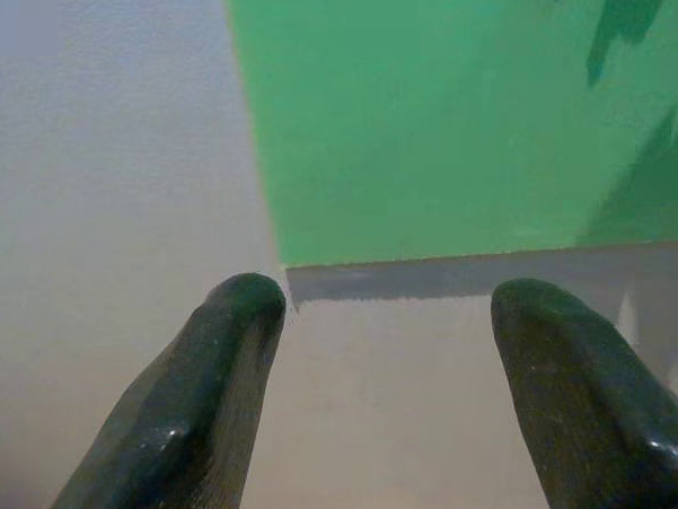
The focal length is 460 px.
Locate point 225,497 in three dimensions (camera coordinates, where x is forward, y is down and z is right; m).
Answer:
(0.071, 0.037, -0.018)

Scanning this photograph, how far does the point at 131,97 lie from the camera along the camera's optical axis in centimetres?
28.4

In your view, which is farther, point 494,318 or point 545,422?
point 494,318

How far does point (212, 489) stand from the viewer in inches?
2.57

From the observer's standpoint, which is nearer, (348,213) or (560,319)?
(560,319)

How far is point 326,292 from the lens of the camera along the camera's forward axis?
348 mm

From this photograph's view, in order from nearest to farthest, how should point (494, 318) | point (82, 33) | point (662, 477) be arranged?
point (662, 477), point (494, 318), point (82, 33)

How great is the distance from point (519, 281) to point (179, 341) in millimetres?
66

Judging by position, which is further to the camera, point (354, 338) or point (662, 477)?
point (354, 338)

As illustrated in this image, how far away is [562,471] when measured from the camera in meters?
0.071

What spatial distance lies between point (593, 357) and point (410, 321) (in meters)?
0.295

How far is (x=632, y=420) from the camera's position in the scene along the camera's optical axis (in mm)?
57

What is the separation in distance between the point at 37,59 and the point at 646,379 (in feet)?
1.108

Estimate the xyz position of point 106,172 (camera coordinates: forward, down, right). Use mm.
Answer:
(313, -56, -157)

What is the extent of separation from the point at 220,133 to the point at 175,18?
0.220ft

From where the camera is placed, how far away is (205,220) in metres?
0.323

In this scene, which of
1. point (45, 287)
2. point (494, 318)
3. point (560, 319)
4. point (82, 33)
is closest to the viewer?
point (560, 319)

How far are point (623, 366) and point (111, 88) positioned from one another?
0.306m

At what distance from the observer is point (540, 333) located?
0.076 metres

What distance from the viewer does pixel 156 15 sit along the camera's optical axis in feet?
0.850

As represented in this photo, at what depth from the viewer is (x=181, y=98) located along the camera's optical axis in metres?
0.280

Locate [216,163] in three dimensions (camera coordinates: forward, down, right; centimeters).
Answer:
(30.0, -5.9, -8.0)

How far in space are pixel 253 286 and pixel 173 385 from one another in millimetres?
29
